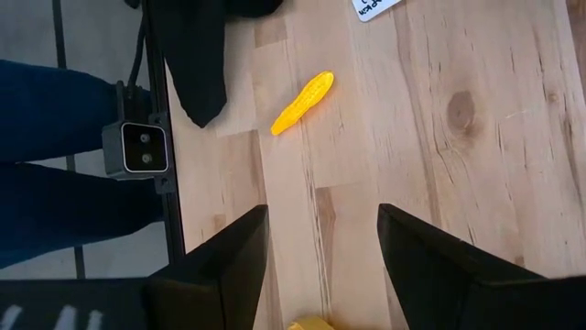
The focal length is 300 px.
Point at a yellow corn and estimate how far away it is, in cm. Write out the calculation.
Pixel: (316, 88)
Endpoints: (272, 133), (332, 73)
Size in the image = sqrt((332 - 272)^2 + (133 - 73)^2) = 85 px
Physical size ≈ 6.6 cm
Depth = focal length * physical size / size in the image = 300 * 6.6 / 85 = 23.3 cm
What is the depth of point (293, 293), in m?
0.243
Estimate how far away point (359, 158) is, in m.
0.224
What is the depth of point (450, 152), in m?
0.202
